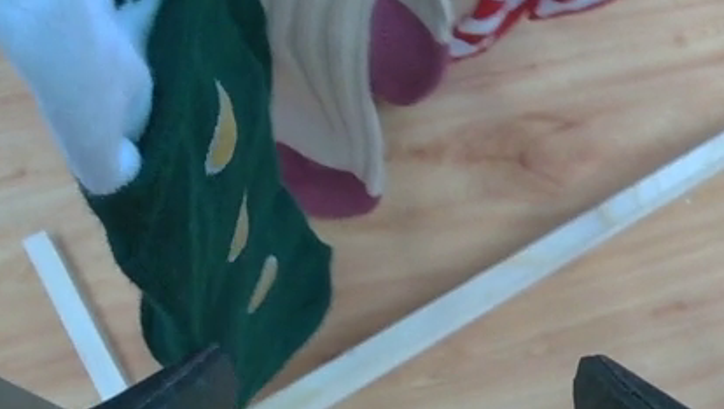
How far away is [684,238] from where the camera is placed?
1.397 feet

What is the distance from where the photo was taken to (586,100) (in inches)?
18.00

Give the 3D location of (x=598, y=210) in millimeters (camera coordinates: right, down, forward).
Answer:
(131, 4, 412)

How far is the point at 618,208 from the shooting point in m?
0.410

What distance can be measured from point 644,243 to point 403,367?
0.158 meters

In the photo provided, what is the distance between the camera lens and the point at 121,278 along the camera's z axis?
1.270ft

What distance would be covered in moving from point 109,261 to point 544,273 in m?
0.228

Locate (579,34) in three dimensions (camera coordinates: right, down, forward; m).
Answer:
(0.137, -0.106, 0.476)

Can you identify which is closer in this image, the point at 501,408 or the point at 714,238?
the point at 501,408

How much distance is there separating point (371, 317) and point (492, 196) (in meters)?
0.099

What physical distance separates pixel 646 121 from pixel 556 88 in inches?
2.28

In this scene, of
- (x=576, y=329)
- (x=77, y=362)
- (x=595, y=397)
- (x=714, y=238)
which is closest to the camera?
(x=595, y=397)

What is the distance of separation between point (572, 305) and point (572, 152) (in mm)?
94

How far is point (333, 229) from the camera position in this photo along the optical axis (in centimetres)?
40.8

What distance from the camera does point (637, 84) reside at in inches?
18.34

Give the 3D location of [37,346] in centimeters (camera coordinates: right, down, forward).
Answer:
(-15.7, 7.0, 36.9)

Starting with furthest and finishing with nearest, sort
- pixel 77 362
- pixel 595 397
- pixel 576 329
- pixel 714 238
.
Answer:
pixel 714 238
pixel 576 329
pixel 77 362
pixel 595 397

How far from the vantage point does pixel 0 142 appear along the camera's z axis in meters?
0.411

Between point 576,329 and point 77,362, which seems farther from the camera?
point 576,329

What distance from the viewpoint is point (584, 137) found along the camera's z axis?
17.58 inches

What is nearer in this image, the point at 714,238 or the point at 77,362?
the point at 77,362

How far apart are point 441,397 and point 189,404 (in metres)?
0.270

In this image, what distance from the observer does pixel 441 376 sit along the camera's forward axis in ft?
1.249
